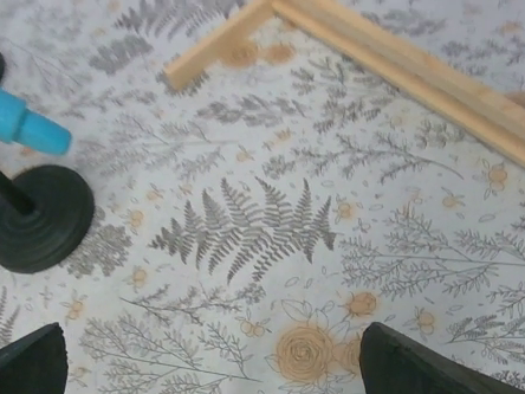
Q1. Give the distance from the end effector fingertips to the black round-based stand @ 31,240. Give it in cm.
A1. 35 cm

